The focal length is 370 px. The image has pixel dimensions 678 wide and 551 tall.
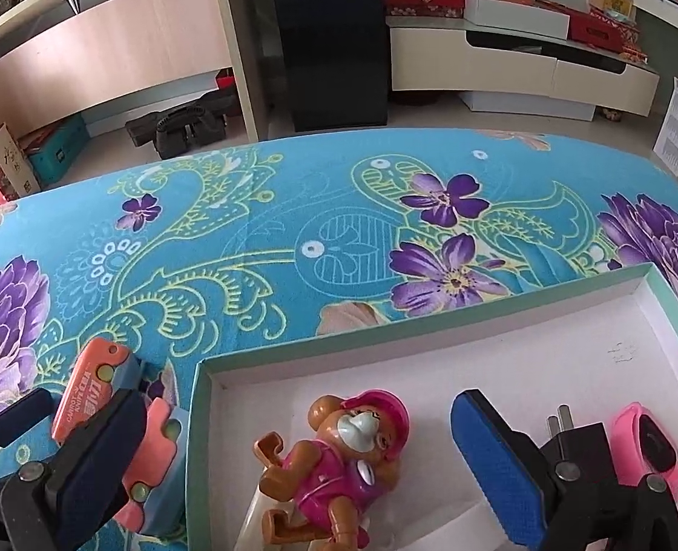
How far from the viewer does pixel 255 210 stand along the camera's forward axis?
268 millimetres

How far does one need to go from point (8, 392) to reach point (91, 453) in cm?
21.3

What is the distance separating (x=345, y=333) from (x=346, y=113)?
113.1 centimetres

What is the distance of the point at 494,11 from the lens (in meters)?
0.953

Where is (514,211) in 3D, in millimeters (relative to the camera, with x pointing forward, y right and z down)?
(258, 135, -49)

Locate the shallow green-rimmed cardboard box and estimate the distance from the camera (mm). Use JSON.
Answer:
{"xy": [419, 335], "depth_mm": 182}

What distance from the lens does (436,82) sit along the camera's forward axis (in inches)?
43.86

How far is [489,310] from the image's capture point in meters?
0.181

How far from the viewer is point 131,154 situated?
1.205 meters

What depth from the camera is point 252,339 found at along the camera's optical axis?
207mm

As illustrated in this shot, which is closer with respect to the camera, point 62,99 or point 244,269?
point 244,269

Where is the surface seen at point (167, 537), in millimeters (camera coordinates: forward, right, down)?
(134, -80, 129)

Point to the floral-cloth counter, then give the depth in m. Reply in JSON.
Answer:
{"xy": [359, 211], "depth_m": 0.264}

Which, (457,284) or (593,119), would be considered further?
(593,119)

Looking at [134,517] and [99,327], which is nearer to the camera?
[134,517]

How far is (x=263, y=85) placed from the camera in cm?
108.6

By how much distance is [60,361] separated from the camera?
19.5cm

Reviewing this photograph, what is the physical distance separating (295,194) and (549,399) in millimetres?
223

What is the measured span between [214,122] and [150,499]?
109.0cm
